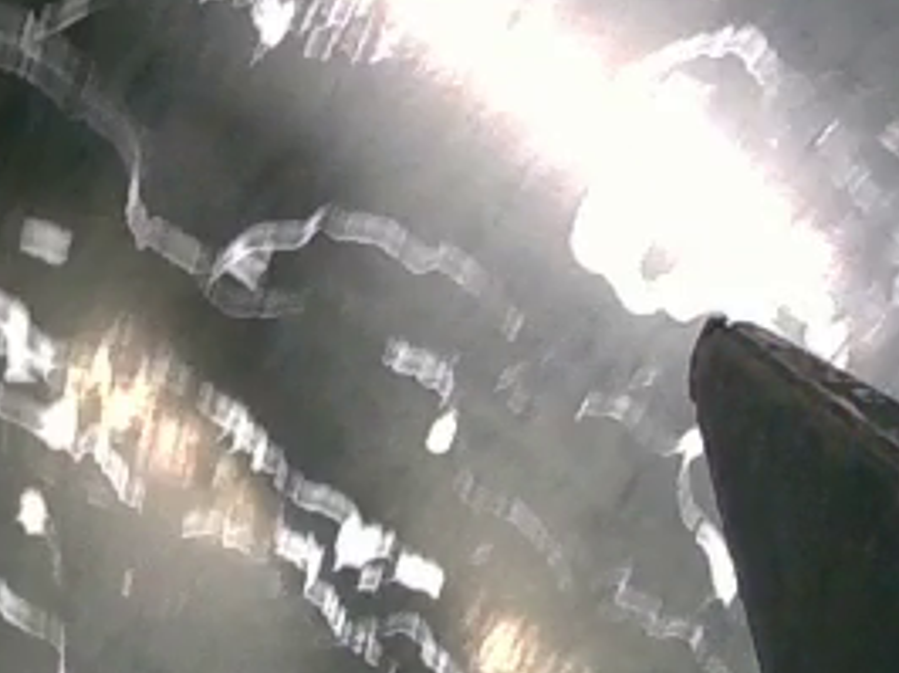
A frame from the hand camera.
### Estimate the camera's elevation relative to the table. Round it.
Roughly 28 centimetres.

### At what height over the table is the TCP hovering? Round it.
Roughly 13 centimetres.

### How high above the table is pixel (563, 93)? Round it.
Roughly 0 centimetres.

